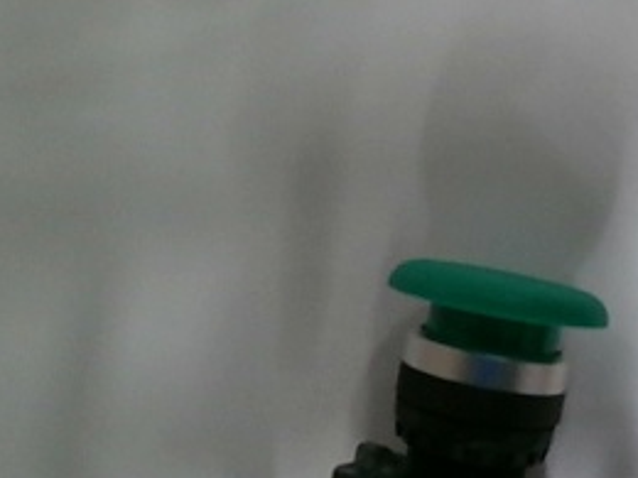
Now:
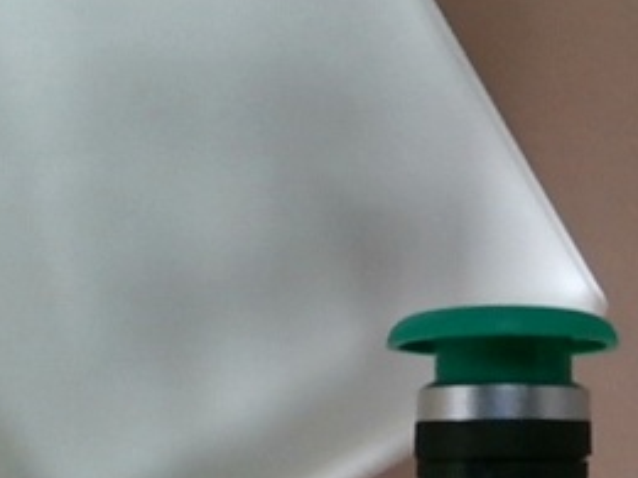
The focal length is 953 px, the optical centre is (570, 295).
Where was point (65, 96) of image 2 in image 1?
[205, 324]
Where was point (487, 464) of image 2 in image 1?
moved
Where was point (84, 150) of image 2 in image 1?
[206, 419]
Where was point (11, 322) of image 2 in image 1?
out of view
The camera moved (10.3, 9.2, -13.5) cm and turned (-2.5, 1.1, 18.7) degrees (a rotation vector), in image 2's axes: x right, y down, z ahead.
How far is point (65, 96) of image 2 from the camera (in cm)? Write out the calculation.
In image 1: (205, 324)
Lens distortion: small
Corrected for the turn = (205, 324) rotated by (2.5, -1.1, -18.7) degrees = (207, 402)
Parallax in y = 402 - 96 = 306 px
Pixels from centre = 402 - 295 = 107 px
Depth = (focal length · move down - pixels from centre · move ahead) / parallax = (953 · 9.2 - 107 · (-13.5)) / 306 = (8767.6 - (-1444.5)) / 306 = 10212.1 / 306 = 33.4 cm
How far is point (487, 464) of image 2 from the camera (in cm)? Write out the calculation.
In image 1: it moved, so can't triangulate
Depth by eye ≈ 14.7 cm
